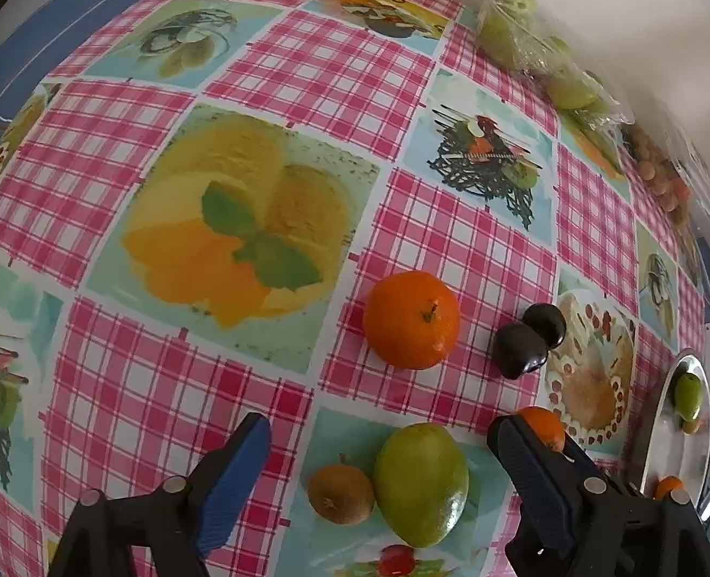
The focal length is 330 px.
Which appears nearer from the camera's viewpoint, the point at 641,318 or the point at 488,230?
the point at 488,230

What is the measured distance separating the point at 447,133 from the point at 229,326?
171 mm

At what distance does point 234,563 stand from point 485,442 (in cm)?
13.6

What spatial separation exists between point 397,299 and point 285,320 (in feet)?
0.159

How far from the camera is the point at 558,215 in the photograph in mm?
205

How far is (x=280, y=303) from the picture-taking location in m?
0.138

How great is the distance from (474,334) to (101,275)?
0.603ft

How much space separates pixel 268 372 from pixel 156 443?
59mm

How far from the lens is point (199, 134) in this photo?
0.147 meters

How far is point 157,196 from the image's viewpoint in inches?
5.28

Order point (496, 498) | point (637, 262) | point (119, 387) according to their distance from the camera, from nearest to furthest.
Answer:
point (119, 387) → point (496, 498) → point (637, 262)

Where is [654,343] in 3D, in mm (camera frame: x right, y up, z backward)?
(278, -42, -212)

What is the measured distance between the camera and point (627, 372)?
0.191 meters

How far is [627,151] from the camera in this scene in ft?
0.968

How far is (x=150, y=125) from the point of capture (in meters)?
0.141

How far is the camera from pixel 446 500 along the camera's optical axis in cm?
10.0

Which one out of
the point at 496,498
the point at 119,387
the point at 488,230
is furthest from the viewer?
the point at 488,230

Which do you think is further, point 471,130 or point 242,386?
point 471,130

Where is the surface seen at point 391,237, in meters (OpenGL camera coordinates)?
(0.018, 0.025, -0.160)

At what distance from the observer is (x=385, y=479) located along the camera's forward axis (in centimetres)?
10.6

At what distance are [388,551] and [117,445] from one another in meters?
0.131

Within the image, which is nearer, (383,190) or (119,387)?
(119,387)

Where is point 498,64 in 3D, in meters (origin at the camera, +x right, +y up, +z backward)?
(0.126, 0.215, -0.238)
